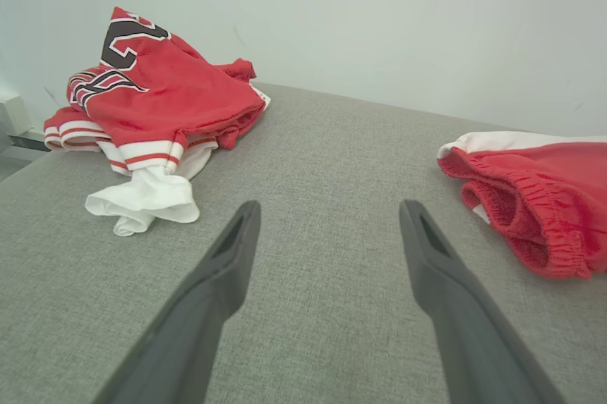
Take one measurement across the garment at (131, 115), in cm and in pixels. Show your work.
Physical span ≈ 13.1 cm
Opposite edges: (70, 78), (205, 161)
Apparent span = √((205 − 70)² + (161 − 78)²) = 158 px
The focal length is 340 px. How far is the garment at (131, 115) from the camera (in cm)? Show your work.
Distance from the camera = focal length × physical span / apparent span = 340 × 13.1 / 158 = 28.2 cm
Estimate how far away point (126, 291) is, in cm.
19.3
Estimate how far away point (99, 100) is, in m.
0.259
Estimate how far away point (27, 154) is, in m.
0.777
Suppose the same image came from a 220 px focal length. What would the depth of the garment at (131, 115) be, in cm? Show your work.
Distance from the camera = focal length × physical span / apparent span = 220 × 13.1 / 158 = 18.2 cm
